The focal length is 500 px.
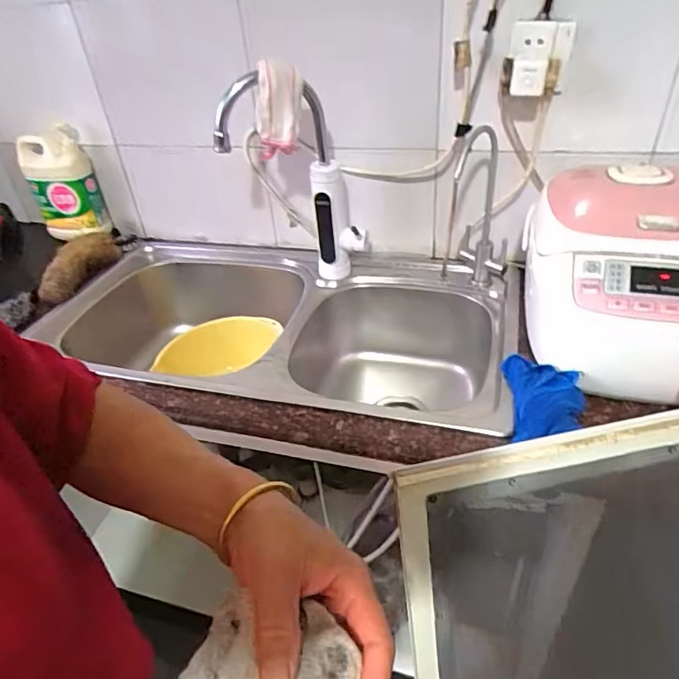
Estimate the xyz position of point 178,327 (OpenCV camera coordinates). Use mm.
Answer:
(-361, -27, 1127)

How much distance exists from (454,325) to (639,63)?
20.15 inches

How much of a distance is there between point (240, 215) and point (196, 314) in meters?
0.24

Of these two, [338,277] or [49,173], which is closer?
[338,277]

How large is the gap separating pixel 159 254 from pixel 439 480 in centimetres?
92.7

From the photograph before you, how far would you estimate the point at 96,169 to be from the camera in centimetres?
109.8

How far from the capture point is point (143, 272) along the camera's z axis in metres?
1.11

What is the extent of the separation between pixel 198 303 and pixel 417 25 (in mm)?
688

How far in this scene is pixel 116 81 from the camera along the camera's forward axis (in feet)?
3.28

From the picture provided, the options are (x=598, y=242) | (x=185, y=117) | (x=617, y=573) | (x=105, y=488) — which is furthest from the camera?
(x=185, y=117)

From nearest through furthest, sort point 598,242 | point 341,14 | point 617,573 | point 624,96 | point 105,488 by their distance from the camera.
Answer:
1. point 105,488
2. point 598,242
3. point 617,573
4. point 341,14
5. point 624,96

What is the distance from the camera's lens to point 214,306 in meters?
1.11

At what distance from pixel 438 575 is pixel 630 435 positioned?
0.20 m

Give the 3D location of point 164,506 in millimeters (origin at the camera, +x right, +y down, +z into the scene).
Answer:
(-120, 115, 346)

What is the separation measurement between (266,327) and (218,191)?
0.986 feet

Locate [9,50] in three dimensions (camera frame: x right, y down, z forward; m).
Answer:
(-0.653, -0.572, 0.996)

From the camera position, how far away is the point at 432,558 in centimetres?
42.4

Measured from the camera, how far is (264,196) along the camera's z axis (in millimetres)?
1014

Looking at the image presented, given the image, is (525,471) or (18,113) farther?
(18,113)

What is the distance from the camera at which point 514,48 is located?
2.423 feet

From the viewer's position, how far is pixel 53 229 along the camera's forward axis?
113.4 cm

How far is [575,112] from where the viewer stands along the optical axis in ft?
2.90
